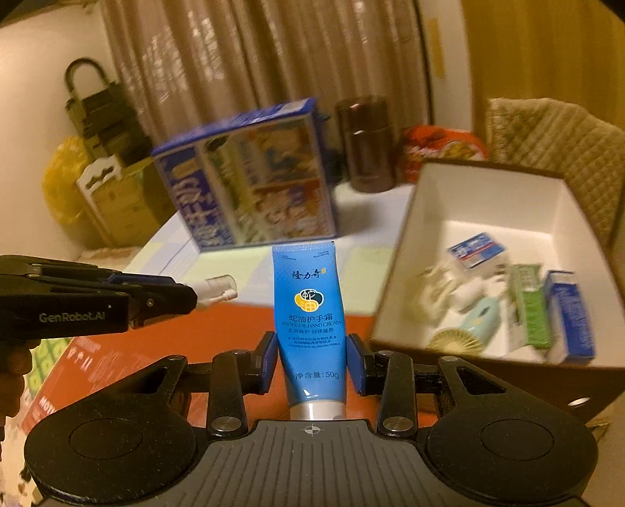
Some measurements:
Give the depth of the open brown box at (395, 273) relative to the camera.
Somewhere near 9.8 in.

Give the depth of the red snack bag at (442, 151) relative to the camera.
Somewhere near 19.7 in.

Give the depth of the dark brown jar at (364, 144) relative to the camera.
Somewhere near 20.8 in.

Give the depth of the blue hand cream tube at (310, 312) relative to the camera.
Somewhere near 5.9 in.

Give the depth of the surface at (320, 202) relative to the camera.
Somewhere near 17.7 in.

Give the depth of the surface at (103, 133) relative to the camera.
Somewhere near 54.5 in.

